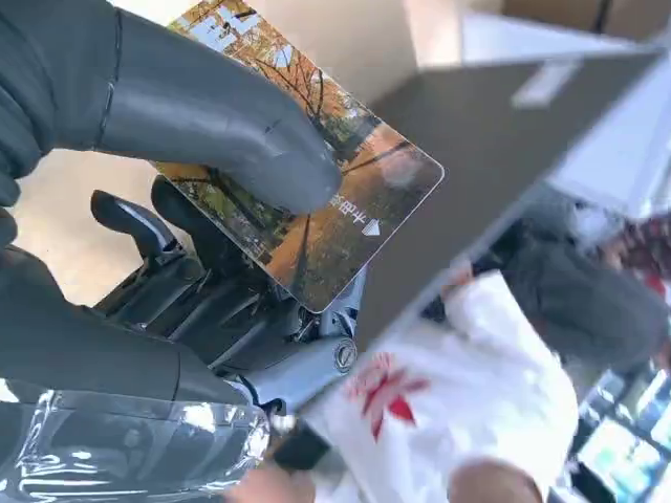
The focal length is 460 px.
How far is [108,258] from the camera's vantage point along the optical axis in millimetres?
372

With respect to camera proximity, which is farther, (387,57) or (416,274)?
(387,57)

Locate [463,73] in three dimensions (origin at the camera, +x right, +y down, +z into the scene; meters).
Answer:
(0.119, -0.165, 0.424)

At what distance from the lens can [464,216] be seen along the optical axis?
27.0 centimetres

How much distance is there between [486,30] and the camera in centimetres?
48.1

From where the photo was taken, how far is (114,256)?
1.232 feet

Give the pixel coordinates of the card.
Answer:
[320,210]

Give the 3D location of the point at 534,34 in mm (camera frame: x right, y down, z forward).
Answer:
(188, -207, 433)

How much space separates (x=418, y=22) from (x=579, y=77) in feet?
0.686

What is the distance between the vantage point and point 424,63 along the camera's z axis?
1.642 feet

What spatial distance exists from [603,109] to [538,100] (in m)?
0.054

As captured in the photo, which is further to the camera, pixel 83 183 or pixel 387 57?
pixel 387 57

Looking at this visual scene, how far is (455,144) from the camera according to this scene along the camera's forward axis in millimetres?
337

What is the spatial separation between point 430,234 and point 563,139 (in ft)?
0.312

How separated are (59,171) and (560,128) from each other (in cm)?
33.4

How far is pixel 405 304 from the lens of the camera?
24.6 cm

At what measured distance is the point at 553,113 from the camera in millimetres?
296
